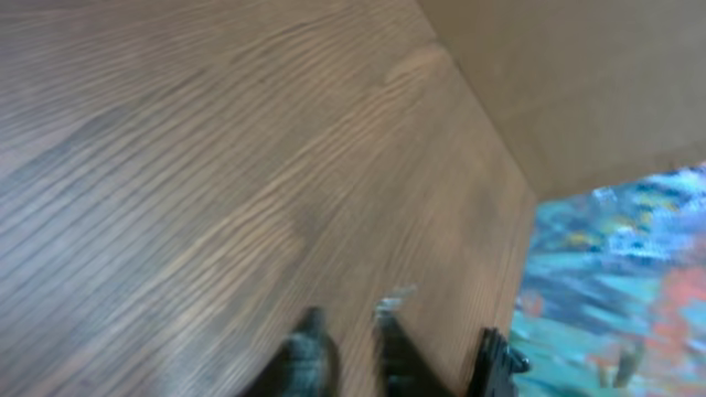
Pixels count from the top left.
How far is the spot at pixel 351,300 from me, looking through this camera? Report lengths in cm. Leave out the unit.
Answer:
37.9
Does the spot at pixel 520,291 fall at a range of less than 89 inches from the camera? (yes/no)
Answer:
Yes
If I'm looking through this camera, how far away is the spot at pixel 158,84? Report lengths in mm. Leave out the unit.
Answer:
307
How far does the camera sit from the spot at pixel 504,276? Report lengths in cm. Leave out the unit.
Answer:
61.0
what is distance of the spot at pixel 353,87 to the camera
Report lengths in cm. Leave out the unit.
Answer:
48.4
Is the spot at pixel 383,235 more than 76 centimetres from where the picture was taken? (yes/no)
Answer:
No
